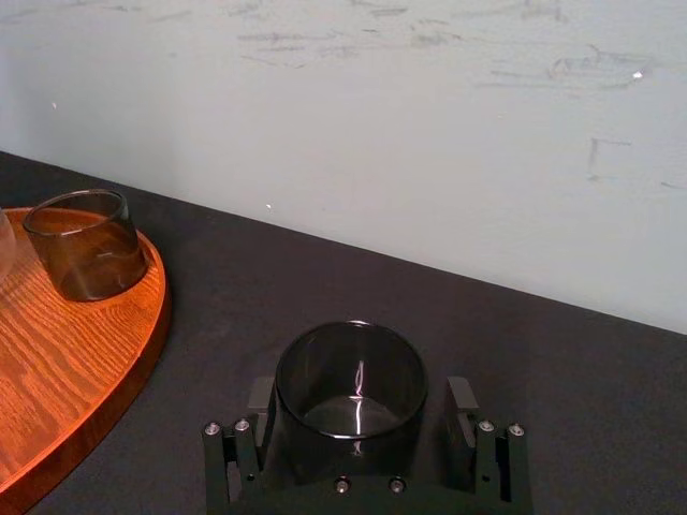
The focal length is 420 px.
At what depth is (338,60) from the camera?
1.033 feet

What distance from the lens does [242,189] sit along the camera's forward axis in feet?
1.40

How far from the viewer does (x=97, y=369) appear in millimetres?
261

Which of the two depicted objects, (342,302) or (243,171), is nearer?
(342,302)

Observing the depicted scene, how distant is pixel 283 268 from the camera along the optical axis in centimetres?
35.9

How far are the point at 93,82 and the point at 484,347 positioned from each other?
468 mm

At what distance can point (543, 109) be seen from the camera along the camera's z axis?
27.1cm

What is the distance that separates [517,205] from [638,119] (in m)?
0.09

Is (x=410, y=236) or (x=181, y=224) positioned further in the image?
(x=181, y=224)

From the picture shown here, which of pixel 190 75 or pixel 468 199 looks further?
pixel 190 75

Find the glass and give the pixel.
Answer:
(352,388)

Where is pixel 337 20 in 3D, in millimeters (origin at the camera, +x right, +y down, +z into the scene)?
(-6, -174, 300)

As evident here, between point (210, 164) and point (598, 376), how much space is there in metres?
0.38

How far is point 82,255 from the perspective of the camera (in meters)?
0.29

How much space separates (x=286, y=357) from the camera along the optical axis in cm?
19.7

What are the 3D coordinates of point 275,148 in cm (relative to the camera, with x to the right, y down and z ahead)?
(-6.4, -10.5, 38.2)

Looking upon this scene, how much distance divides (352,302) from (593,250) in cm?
17.8

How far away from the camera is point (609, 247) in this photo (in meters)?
0.29
